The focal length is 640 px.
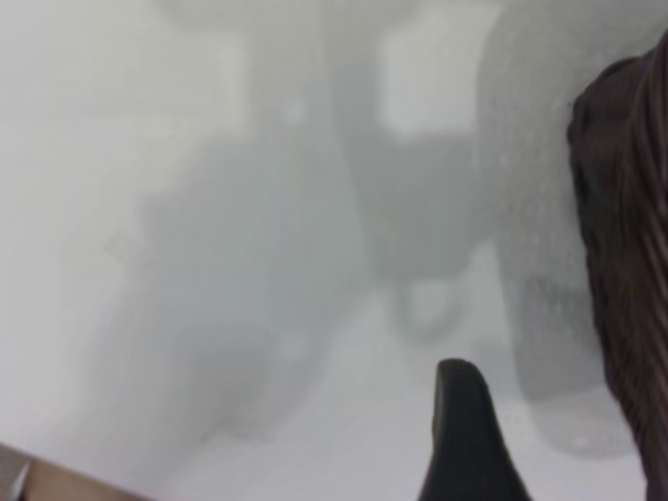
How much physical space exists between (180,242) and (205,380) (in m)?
0.060

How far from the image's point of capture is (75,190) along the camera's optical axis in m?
0.246

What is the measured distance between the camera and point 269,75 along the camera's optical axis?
0.789 feet

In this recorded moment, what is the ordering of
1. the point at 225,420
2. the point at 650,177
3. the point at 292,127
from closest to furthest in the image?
the point at 650,177 → the point at 292,127 → the point at 225,420

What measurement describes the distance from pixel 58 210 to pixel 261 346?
95 mm

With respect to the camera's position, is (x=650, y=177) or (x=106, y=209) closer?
(x=650, y=177)

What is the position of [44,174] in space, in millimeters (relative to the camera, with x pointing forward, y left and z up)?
(243, 112, 32)

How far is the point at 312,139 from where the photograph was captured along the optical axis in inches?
9.76

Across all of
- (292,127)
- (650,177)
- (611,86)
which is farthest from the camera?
(292,127)

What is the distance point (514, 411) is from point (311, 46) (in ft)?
0.583

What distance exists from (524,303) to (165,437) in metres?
0.163

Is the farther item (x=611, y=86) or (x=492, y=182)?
(x=492, y=182)

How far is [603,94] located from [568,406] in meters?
0.139

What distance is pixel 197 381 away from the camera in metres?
0.270

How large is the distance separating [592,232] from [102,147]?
7.37 inches

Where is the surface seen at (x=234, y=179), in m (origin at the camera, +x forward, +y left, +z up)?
(0.249, 0.042, 0.031)

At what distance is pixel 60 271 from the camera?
0.253m

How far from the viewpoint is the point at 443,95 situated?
248 millimetres

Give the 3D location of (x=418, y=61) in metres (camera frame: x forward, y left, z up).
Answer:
(0.244, -0.029, 0.075)

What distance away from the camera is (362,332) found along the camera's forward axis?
0.885 feet

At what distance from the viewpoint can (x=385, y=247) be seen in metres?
0.261

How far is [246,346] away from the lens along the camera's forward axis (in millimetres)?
267
